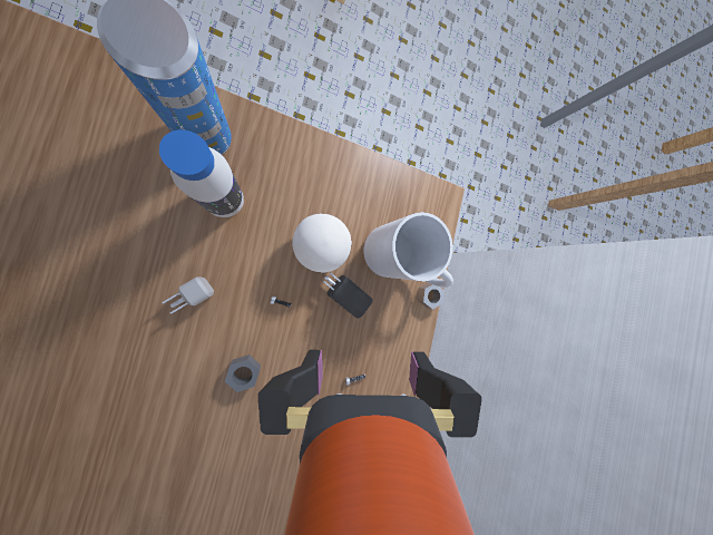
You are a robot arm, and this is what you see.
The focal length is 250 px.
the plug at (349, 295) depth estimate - 29.7 centimeters
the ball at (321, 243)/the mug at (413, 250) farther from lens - the mug
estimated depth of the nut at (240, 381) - 28.7 centimeters
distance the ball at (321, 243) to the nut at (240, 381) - 18.5 centimeters
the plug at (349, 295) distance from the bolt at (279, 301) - 8.4 centimeters
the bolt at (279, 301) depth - 30.0 centimeters
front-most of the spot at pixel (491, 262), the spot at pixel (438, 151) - the spot at pixel (491, 262)
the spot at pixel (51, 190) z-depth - 24.3 centimeters
